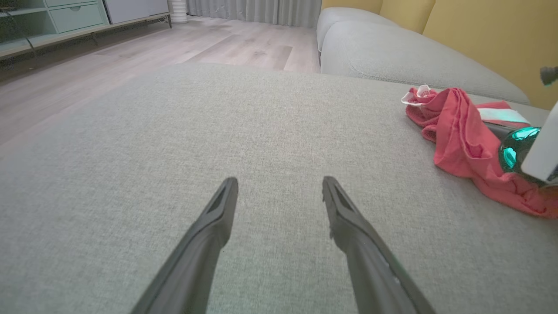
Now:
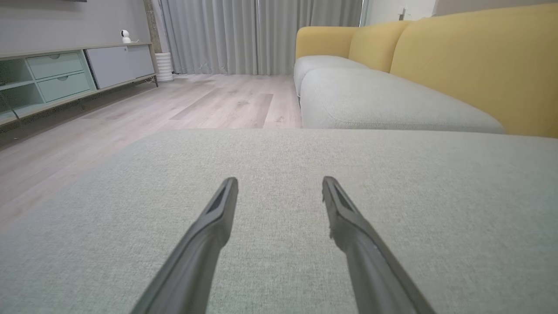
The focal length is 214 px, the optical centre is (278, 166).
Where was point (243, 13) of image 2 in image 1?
out of view
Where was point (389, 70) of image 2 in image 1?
[421, 31]
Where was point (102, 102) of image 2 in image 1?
[115, 39]
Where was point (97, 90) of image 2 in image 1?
[110, 24]
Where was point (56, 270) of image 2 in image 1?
[97, 159]
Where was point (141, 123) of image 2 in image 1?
[154, 64]
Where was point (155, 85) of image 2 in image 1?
[168, 26]
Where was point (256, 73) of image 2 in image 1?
[276, 22]
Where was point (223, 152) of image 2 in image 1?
[247, 83]
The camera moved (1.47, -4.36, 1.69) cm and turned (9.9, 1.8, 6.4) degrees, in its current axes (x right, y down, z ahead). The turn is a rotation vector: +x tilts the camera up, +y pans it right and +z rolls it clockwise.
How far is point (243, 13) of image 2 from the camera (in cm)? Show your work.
Match in image 1: out of view, so can't triangulate
Estimated depth ≈ 309.9 cm
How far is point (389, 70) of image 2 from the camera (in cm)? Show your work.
Match in image 1: (421, 31)
Lens distortion: small
Without the rotation = (421, 31) rotated by (-9.9, -1.8, -6.4) degrees = (387, 67)
Shift in y = 67 - 70 = -3 px, too small to triangulate
Estimated depth ≈ 151.5 cm
